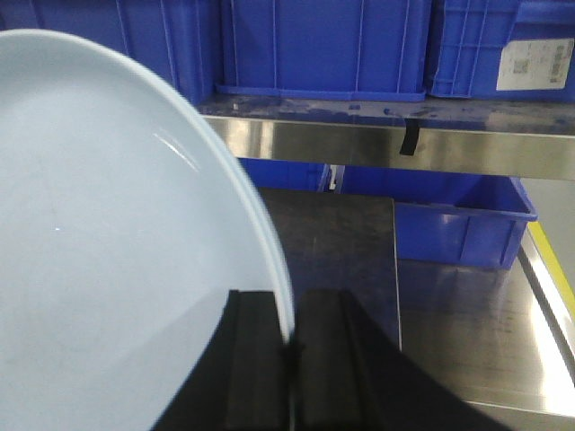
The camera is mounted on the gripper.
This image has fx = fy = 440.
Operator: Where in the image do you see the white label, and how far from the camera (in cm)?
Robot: 534,65, 68.6 cm
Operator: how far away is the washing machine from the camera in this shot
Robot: This photo doesn't show any washing machine.
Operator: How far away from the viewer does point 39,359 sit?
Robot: ~16.3 cm
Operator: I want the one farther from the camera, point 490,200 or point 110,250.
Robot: Point 490,200
